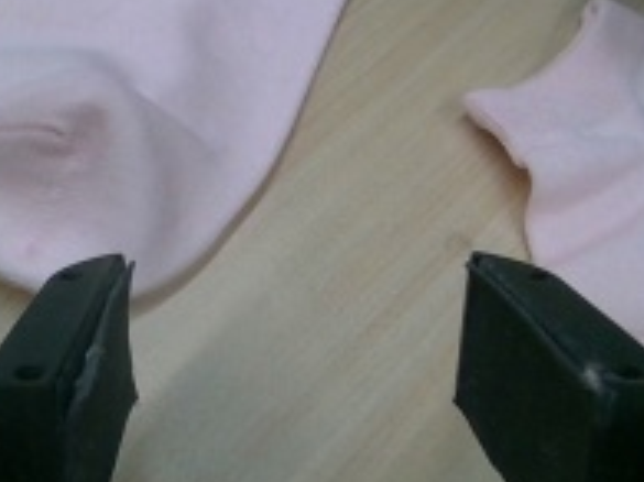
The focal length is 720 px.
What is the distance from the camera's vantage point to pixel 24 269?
134mm

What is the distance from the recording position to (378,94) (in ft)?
0.60

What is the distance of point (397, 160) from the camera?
0.17 metres

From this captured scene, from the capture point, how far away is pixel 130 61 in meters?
0.17

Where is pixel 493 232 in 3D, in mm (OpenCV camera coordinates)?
(38, -2, 167)

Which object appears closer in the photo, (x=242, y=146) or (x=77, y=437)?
(x=77, y=437)

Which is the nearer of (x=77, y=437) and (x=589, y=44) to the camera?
(x=77, y=437)

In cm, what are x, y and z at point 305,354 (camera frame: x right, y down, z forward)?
(-0.4, 2.2, 14.1)

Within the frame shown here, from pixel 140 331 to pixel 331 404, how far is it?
39mm

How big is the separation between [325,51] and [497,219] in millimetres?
60

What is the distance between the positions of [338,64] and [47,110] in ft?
0.25

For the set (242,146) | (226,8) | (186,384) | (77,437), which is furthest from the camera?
(226,8)

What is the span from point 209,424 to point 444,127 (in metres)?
0.09

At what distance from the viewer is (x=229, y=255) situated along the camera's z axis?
14.9 cm

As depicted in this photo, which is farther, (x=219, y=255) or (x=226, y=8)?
(x=226, y=8)

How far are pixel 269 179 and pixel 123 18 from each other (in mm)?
58

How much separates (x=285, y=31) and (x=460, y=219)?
0.214 ft

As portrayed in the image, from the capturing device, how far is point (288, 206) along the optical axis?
0.16m

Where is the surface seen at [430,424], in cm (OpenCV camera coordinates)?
(2.0, 3.5, 14.0)

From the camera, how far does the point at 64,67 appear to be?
0.470 feet

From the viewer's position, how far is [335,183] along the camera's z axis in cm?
16.5

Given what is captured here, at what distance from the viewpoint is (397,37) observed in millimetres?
194

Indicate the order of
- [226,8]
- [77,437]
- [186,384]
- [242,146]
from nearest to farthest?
1. [77,437]
2. [186,384]
3. [242,146]
4. [226,8]
